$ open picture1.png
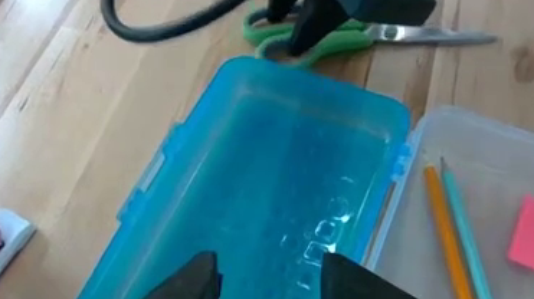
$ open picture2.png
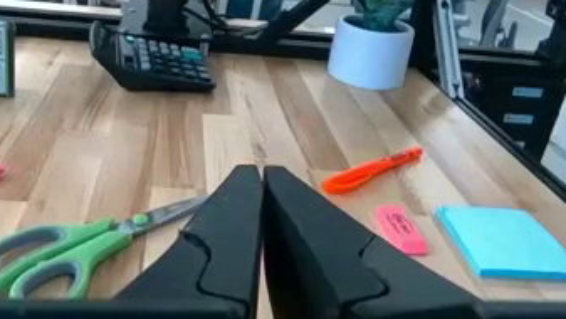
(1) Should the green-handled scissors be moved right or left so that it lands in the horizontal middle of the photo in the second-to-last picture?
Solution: left
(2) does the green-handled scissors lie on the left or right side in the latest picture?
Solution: left
